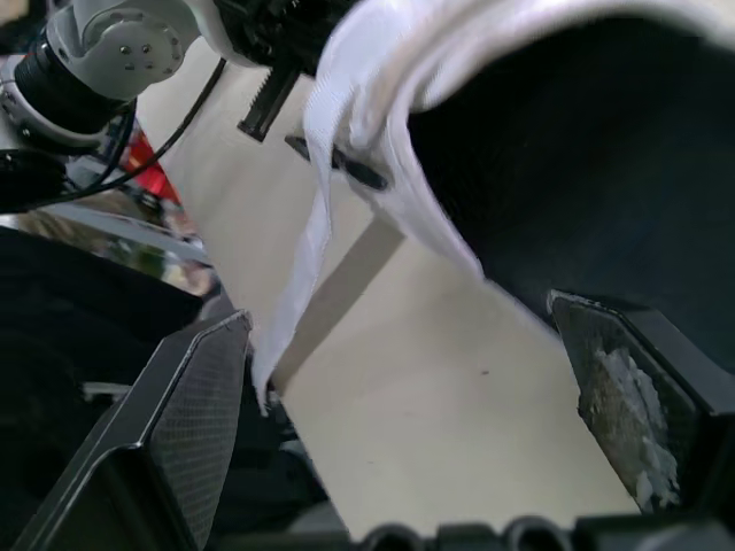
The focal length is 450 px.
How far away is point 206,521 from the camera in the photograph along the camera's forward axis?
7.4 centimetres

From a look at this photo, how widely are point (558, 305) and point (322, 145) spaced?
7.2 cm

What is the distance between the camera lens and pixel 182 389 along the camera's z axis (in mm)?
69

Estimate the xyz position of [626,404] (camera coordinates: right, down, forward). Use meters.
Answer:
(0.042, 0.021, 0.073)

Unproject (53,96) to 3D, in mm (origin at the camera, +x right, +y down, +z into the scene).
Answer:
(-179, -101, 250)

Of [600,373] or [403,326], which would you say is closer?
[600,373]

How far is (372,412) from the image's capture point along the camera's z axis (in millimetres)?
199

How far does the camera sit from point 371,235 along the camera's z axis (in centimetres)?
22.6

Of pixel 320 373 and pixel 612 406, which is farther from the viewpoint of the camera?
pixel 320 373

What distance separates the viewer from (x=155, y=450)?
60 millimetres

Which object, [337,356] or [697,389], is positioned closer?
[697,389]

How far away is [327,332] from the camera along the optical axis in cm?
22.7

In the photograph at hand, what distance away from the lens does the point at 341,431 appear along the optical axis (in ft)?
0.679

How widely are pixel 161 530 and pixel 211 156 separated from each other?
0.298 metres

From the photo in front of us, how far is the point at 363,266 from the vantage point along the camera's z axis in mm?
223

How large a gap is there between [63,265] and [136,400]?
91.4 cm

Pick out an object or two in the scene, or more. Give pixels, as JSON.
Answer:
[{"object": "black sole", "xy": [597, 172]}]

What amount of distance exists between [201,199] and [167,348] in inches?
10.25
